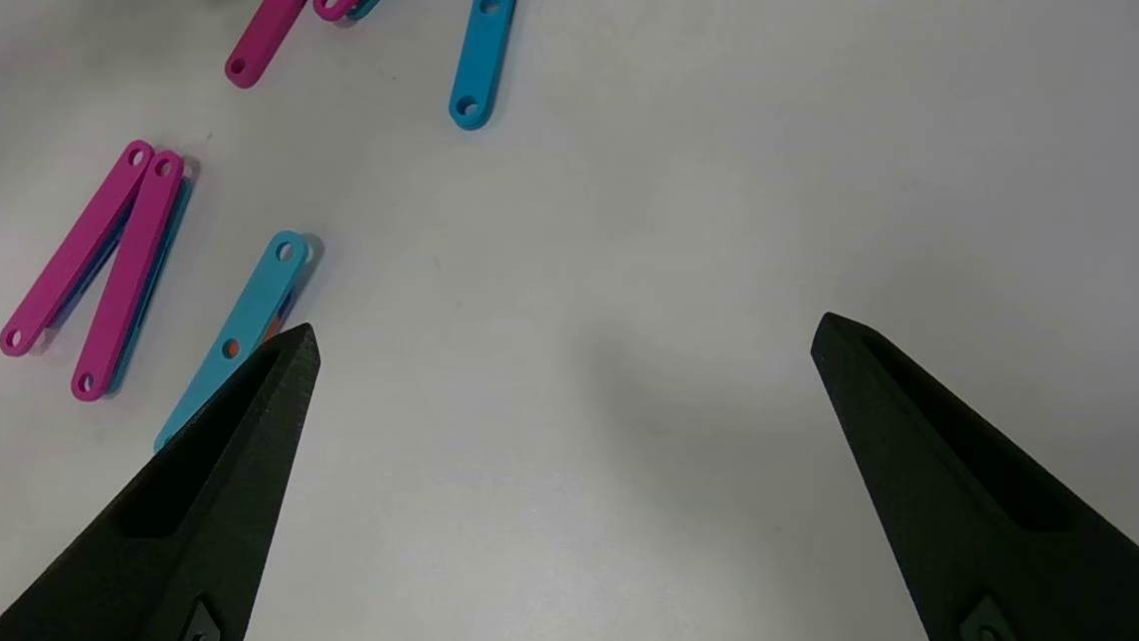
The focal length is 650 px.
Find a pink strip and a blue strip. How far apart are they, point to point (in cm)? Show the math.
Pink strip: pixel (159, 187), depth ≈ 31.7 cm
Blue strip: pixel (266, 297), depth ≈ 28.9 cm
Offset in the image plane ≈ 8.6 cm
Depth offset = 31.7 − 28.9 = 2.8 cm
Total distance = √(offset in the image plane² + depth offset²) = √(8.6² + 2.8²) = 9.0 cm
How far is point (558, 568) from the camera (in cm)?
24.2
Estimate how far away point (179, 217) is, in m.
0.326
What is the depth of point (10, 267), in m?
0.354
